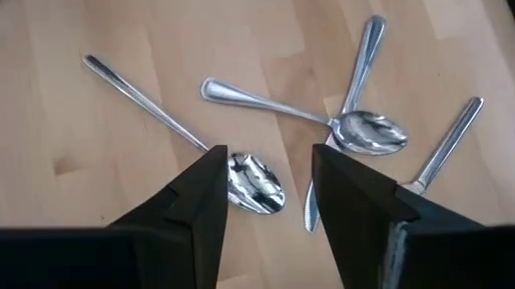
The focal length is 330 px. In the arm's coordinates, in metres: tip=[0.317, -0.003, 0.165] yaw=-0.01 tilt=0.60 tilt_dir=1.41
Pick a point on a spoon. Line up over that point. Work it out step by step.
Spoon: at (254, 189)
Going straight down, the gripper lands at: (231, 174)
Gap right in the image ~ 0.016 m
Gap up in the image ~ -0.012 m
Image right, in the arm's axes = (cos(yaw), sin(yaw)) = (cos(-0.01), sin(-0.01)) = (1.000, -0.010)
Image up, in the arm's axes = (-sin(yaw), cos(yaw)) = (0.010, 1.000)
Move = gap right * image right + gap up * image up = 0.016 * (1.000, -0.010) + (-0.012) * (0.010, 1.000) = (0.016, -0.012) m
New position = tip + move = (0.317, -0.003) + (0.016, -0.012) = (0.333, -0.015) m
Distance to move = sqrt(0.016**2 + (-0.012)**2) = 0.02000 m
Already lined up (within 0.02 m)? 0.02000 >= 0.02, so no
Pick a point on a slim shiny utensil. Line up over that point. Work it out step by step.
Slim shiny utensil: at (466, 114)
Going straight down, the gripper lands at: (231, 174)
Gap right in the image ~ 0.230 m
Gap up in the image ~ 0.058 m
Image right, in the arm's axes = (cos(yaw), sin(yaw)) = (cos(-0.01), sin(-0.01)) = (1.000, -0.010)
Image up, in the arm's axes = (-sin(yaw), cos(yaw)) = (0.010, 1.000)
Move = gap right * image right + gap up * image up = 0.230 * (1.000, -0.010) + 0.058 * (0.010, 1.000) = (0.231, 0.056) m
New position = tip + move = (0.317, -0.003) + (0.231, 0.056) = (0.548, 0.053) m
Distance to move = sqrt(0.231**2 + 0.056**2) = 0.238 m
Already lined up (within 0.02 m)? 0.238 >= 0.02, so no
